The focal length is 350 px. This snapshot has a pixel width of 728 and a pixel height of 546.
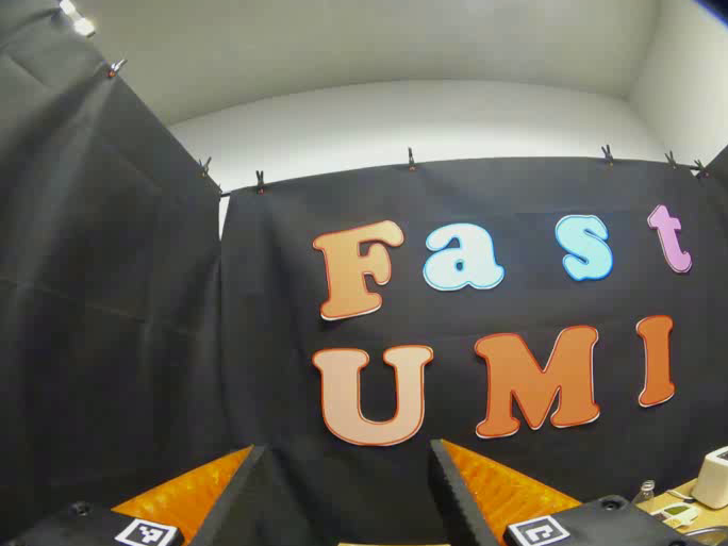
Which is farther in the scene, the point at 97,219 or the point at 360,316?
the point at 360,316

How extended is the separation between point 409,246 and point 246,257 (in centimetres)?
49.5

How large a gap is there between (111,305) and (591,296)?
3.757ft

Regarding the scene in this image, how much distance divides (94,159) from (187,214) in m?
0.393

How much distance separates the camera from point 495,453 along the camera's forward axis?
65.3 cm

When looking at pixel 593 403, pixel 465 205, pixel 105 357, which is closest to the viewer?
pixel 105 357

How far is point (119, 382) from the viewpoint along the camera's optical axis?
523 millimetres

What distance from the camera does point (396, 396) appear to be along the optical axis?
0.747 metres

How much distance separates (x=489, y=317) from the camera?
791 millimetres

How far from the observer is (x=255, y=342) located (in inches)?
35.26

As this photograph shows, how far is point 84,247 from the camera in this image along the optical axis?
1.647 feet

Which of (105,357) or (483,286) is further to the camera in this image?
(483,286)

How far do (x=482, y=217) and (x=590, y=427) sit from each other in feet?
2.335

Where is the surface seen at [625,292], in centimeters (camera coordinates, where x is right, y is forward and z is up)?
(73.8, 75.0, -4.6)

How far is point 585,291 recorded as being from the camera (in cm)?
77.3

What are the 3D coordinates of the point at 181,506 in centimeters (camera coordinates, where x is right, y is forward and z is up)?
(-5.9, 7.5, -8.7)

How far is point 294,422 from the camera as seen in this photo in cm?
79.0

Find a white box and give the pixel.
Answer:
(727, 476)
